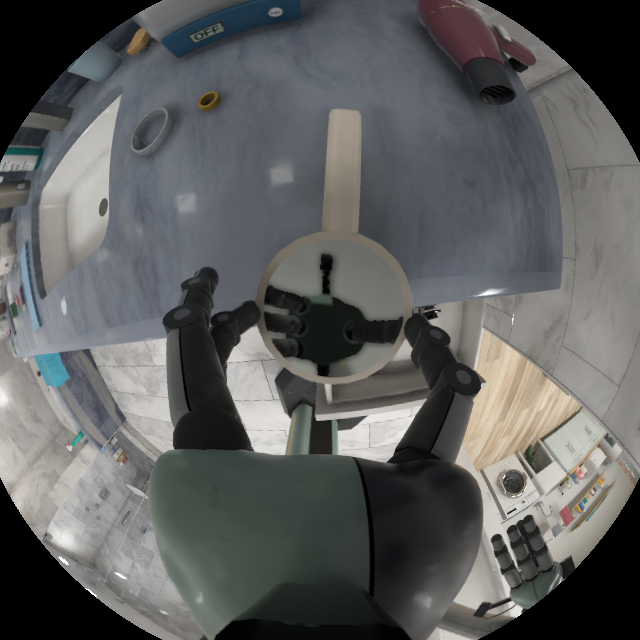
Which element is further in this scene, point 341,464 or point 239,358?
point 239,358

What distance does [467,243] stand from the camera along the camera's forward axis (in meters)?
0.171

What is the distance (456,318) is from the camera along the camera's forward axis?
16.80 inches

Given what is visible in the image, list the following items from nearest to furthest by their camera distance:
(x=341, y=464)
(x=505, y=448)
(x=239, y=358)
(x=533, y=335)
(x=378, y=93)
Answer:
(x=341, y=464) → (x=378, y=93) → (x=533, y=335) → (x=239, y=358) → (x=505, y=448)

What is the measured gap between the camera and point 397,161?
14.9cm

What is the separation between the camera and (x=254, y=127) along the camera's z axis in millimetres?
139

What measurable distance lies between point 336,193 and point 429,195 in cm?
11.1

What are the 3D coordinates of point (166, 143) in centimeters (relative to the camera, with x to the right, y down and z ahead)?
(-17.1, -19.7, 13.7)

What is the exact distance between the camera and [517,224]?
0.156 m

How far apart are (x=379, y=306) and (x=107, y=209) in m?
0.627

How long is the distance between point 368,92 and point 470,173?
0.131 meters

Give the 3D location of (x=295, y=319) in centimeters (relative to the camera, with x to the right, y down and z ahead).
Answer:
(-1.5, 0.0, 13.1)

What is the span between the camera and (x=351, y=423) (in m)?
1.031

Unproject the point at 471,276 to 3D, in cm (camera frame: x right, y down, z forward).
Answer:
(15.8, -4.5, 18.2)

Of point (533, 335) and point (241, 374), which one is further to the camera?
point (241, 374)

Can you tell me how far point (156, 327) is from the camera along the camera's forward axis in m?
0.212

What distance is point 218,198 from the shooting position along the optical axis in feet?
0.539

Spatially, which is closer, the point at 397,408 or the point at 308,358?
the point at 308,358

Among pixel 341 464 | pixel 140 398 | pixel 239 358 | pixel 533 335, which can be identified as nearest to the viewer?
pixel 341 464

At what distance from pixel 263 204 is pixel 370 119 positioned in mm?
133

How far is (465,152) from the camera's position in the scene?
0.136 m

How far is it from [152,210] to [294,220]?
0.167m

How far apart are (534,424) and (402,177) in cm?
333.7
